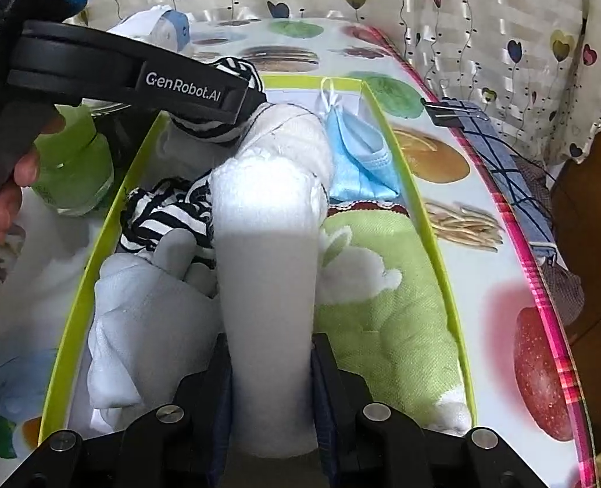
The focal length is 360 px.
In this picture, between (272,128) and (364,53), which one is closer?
(272,128)

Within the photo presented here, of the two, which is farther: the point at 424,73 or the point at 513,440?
the point at 424,73

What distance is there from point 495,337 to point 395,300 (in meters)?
0.07

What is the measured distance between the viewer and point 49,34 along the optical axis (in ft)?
0.21

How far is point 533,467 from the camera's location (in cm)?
11.3

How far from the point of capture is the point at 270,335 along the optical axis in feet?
0.32

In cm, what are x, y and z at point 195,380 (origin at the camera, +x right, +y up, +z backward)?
(-2.8, -3.7, -8.9)

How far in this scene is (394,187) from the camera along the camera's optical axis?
18.8 cm

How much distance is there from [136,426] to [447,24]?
741 millimetres

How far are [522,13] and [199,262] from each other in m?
0.77

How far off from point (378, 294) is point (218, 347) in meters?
0.06

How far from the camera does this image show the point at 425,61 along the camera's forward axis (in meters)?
0.59

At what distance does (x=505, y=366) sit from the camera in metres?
0.15

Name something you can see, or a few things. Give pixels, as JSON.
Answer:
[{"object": "smooth white sock", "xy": [268, 273]}]

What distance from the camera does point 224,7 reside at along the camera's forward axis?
0.54 m

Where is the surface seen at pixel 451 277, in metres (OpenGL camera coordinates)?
(0.082, -0.018, -0.182)

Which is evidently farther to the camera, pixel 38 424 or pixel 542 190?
pixel 542 190

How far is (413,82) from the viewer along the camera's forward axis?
36.9cm
